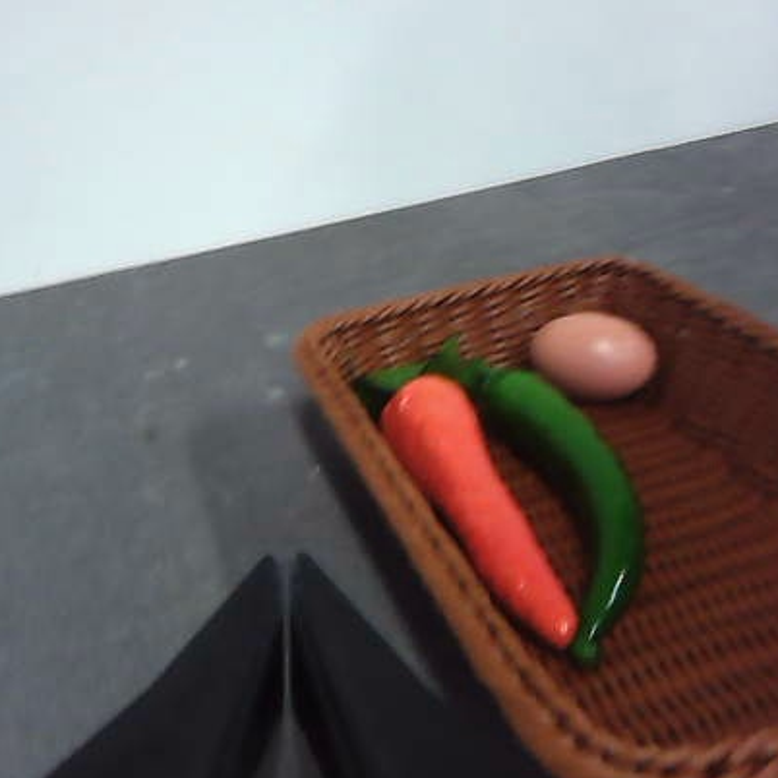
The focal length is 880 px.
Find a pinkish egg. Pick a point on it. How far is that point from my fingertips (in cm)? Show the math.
Where the fingertips would meet: pixel (294, 579), depth ≈ 12.3 cm
Pinkish egg: pixel (593, 353), depth ≈ 42.6 cm
Ahead = object depth − fingertip depth = 42.6 − 12.3 = 30.3 cm
Right of the fingertips ≈ 14.7 cm
Down from the fingertips ≈ -3.7 cm
Total distance = √(ahead² + right² + down²) = √(30.3² + 14.7² + (-3.7)²) = 33.9 cm
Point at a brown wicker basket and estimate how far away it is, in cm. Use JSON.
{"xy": [738, 542], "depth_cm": 34.5}
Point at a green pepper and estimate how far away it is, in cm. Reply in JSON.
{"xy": [581, 477], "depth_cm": 35.2}
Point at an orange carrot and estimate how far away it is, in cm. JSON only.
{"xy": [478, 492], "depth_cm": 34.3}
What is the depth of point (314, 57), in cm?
73.3
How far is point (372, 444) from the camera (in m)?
0.347
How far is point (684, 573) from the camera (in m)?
0.333
